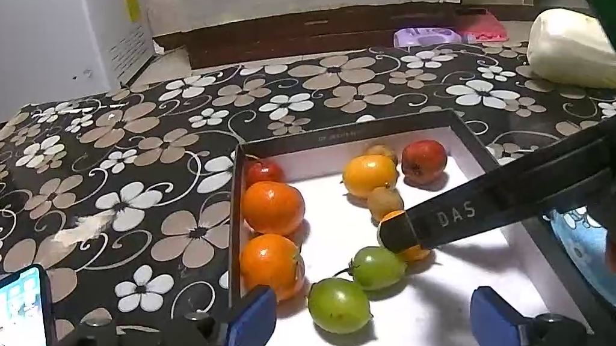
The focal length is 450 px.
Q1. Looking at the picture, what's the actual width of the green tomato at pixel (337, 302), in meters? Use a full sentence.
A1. The green tomato at pixel (337, 302) is roughly 0.031 m across.

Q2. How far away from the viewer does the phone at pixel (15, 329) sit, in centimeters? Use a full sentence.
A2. From the viewpoint of this photo, the phone at pixel (15, 329) is 22.6 cm away.

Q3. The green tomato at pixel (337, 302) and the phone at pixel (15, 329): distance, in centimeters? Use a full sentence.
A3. The estimated distance from the phone at pixel (15, 329) to the green tomato at pixel (337, 302) is 23.1 cm.

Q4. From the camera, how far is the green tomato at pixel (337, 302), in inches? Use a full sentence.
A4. The distance between the lens and the green tomato at pixel (337, 302) is 9.0 in.

